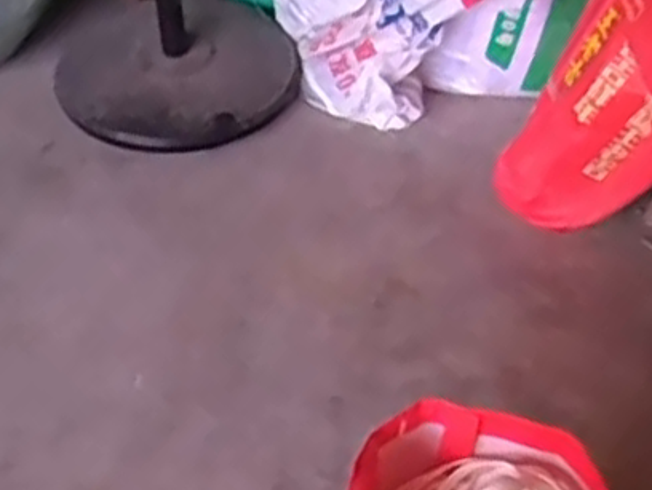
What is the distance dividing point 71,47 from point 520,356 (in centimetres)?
85.6

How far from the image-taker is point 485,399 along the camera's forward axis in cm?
116.7

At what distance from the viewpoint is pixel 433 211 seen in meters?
1.348

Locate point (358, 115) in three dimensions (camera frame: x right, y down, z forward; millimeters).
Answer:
(52, -206, 1556)

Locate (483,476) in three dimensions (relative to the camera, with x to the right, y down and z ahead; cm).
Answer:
(12.1, 17.9, 74.5)

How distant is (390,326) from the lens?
50.23 inches

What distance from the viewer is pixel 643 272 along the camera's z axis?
1381 millimetres

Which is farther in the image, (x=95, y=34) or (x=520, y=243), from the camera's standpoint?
(x=95, y=34)

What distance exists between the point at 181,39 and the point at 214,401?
0.629 meters

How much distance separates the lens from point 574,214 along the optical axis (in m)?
1.387

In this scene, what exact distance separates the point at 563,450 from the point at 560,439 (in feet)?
0.033

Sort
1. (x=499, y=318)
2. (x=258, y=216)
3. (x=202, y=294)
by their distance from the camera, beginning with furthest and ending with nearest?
(x=258, y=216), (x=499, y=318), (x=202, y=294)

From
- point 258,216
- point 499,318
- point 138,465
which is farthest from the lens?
point 258,216

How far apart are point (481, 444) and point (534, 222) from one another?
72.1 cm

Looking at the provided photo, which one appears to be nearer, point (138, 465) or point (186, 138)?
point (138, 465)

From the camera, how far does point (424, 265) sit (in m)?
1.373

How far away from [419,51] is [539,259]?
0.352 meters

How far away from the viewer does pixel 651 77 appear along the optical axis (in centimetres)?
116.4

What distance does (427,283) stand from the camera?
1390 mm

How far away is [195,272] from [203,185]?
0.278 metres

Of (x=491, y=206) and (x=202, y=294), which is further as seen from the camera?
(x=491, y=206)

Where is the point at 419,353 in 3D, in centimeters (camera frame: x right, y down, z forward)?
(12.3, 14.4, 127.9)

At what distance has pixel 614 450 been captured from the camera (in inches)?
47.70
